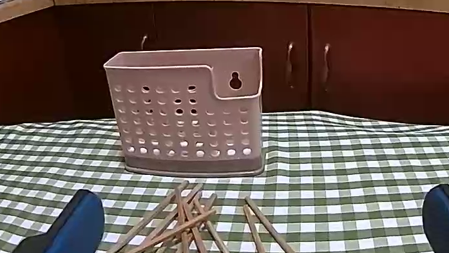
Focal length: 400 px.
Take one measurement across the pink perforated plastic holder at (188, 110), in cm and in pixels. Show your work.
Real size ≈ 15.4 cm
Edge pixels: (182, 50), (186, 174)
Size in the image = √((186 - 182)² + (174 - 50)²) = 124 px
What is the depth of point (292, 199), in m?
0.43
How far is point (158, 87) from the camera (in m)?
0.44
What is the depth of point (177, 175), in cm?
47.8
